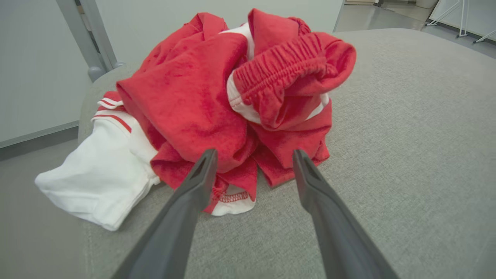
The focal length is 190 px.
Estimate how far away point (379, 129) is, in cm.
22.2
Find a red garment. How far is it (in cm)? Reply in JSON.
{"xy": [173, 93], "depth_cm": 13.1}
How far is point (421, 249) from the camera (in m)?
0.14
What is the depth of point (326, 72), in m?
0.11
